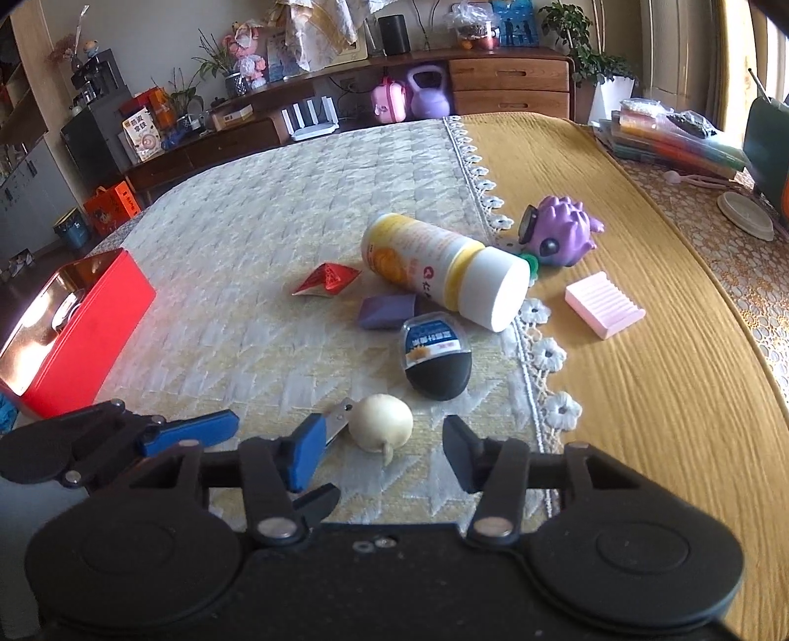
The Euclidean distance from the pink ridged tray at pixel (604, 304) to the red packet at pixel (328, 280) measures 184 millimeters.
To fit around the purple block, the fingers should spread 22 millimeters.
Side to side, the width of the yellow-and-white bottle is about 42 millimeters.
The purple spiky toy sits 212 millimeters from the camera.
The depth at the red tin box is 229 millimeters.
